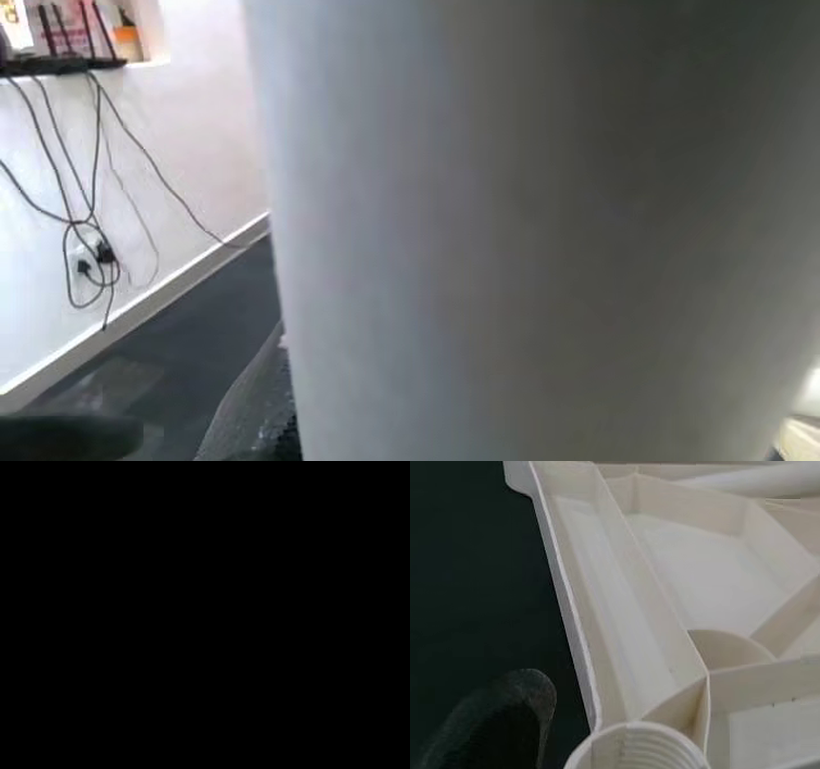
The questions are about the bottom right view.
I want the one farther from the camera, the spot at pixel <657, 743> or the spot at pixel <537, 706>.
spot at pixel <657, 743>

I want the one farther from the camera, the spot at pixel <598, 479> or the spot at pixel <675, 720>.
spot at pixel <598, 479>

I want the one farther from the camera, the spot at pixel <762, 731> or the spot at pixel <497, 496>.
spot at pixel <497, 496>

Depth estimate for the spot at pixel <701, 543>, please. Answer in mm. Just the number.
333

